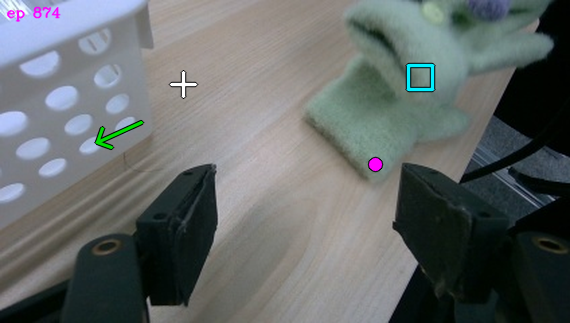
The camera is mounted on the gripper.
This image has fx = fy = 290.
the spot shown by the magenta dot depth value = 0.157 meters.
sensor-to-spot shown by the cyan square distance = 0.130 meters.
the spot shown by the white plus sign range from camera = 0.167 meters.
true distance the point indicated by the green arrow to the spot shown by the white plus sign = 0.064 meters.
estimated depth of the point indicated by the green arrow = 0.118 meters.
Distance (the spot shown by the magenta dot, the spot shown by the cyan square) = 0.049 meters.
